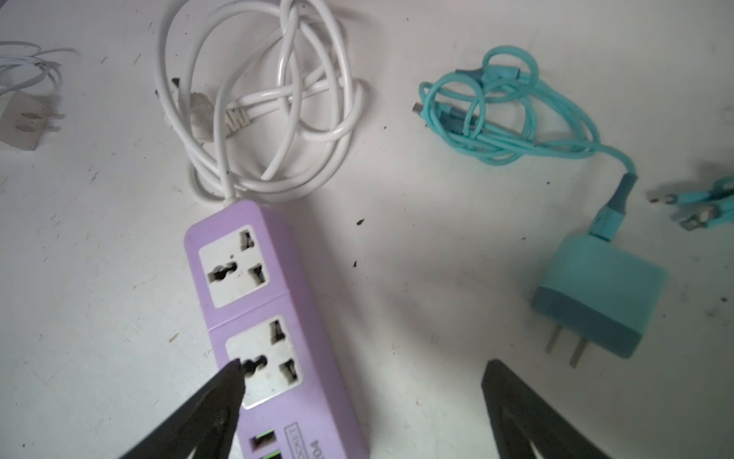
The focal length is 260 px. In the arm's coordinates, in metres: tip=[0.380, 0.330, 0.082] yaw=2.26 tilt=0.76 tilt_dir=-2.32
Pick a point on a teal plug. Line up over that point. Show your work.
Teal plug: at (595, 302)
Spot straight below the gripper: (379, 347)
Error right in the picture ≈ 0.109 m
Error up in the picture ≈ 0.025 m
Picture right, in the arm's axes = (cos(yaw), sin(yaw)) = (cos(2.26), sin(2.26)) = (-0.636, 0.772)
Picture up, in the arm's axes = (-sin(yaw), cos(yaw)) = (-0.772, -0.636)
Move = error right × picture right + error up × picture up = 0.109 × (-0.636, 0.772) + 0.025 × (-0.772, -0.636) = (-0.089, 0.068) m
Target = tip + move = (0.380, 0.330) + (-0.089, 0.068) = (0.291, 0.398) m
Distance to move = √((-0.089)² + 0.068²) = 0.112 m
Lined up already (within 0.02 m)? 0.112 ≥ 0.02, so no
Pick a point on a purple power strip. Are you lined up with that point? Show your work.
Purple power strip: at (258, 318)
Spot straight below the gripper: (379, 347)
Error right in the picture ≈ -0.062 m
Error up in the picture ≈ 0.016 m
Picture right, in the arm's axes = (cos(yaw), sin(yaw)) = (cos(2.26), sin(2.26)) = (-0.636, 0.772)
Picture up, in the arm's axes = (-sin(yaw), cos(yaw)) = (-0.772, -0.636)
Move = error right × picture right + error up × picture up = -0.062 × (-0.636, 0.772) + 0.016 × (-0.772, -0.636) = (0.027, -0.058) m
Target = tip + move = (0.380, 0.330) + (0.027, -0.058) = (0.407, 0.272) m
Distance to move = √(0.027² + (-0.058)²) = 0.064 m
Lined up (within 0.02 m)? 0.064 ≥ 0.02, so no
